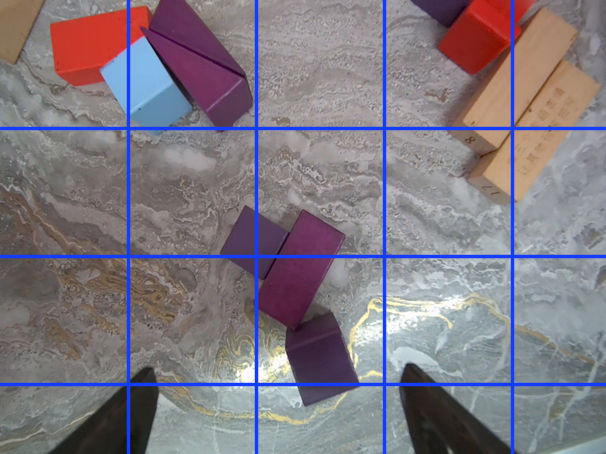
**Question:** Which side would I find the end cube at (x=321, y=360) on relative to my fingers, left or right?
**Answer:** right

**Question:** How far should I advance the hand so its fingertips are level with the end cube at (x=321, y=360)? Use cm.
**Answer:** about 2.8 cm

